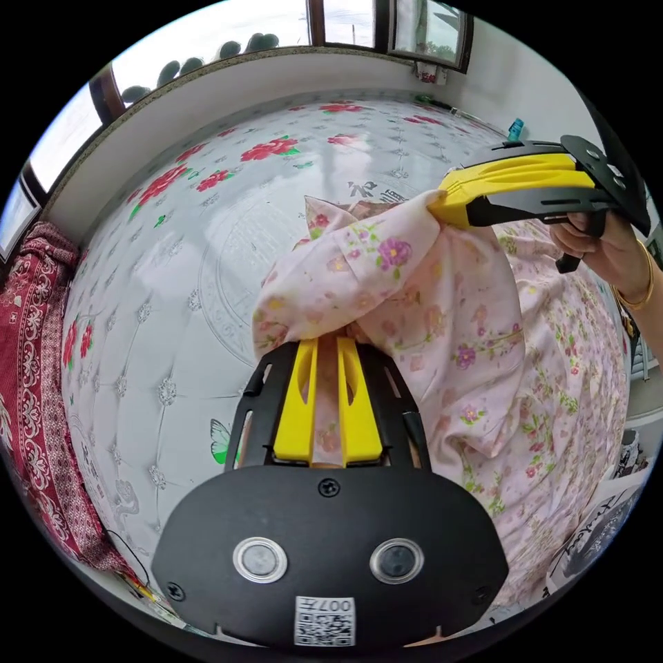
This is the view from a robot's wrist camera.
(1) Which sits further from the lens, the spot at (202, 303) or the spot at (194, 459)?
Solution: The spot at (202, 303).
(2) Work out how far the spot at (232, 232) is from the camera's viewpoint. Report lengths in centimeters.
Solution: 24.7 cm.
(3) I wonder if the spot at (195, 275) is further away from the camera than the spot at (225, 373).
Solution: Yes.
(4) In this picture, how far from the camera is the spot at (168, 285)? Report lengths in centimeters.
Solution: 22.7 cm.
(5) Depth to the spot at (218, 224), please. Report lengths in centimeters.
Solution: 25.5 cm.
